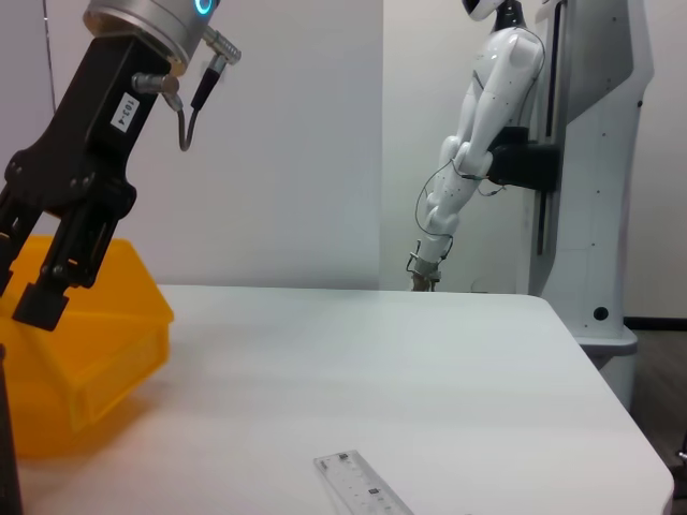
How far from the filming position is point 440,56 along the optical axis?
2407 millimetres

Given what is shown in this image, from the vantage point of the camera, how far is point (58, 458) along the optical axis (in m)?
0.431

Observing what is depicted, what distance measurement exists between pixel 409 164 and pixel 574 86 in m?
0.747

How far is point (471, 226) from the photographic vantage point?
8.582 feet

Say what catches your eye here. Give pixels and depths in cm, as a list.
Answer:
- yellow bin [85, 342]: 52.3 cm
- ruler [360, 488]: 39.8 cm

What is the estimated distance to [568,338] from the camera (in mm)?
648

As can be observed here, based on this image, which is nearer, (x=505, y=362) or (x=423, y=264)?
(x=505, y=362)

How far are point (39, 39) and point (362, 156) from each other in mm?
401

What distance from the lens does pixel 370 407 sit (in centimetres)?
50.4

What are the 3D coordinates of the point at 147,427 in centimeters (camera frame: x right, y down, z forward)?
(-13.5, 12.0, 47.2)

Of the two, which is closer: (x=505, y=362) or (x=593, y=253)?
(x=505, y=362)

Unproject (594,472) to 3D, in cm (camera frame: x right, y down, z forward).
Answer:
(16.2, 13.4, 41.6)

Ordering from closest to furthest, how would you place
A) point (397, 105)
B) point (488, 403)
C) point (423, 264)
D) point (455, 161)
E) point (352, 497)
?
point (352, 497) → point (488, 403) → point (455, 161) → point (423, 264) → point (397, 105)

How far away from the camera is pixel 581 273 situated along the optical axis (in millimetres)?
2017

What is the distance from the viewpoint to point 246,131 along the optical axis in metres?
0.801

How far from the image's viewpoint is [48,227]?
2.645 feet

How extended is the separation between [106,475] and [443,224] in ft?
5.570

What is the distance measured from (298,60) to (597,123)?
54.51 inches
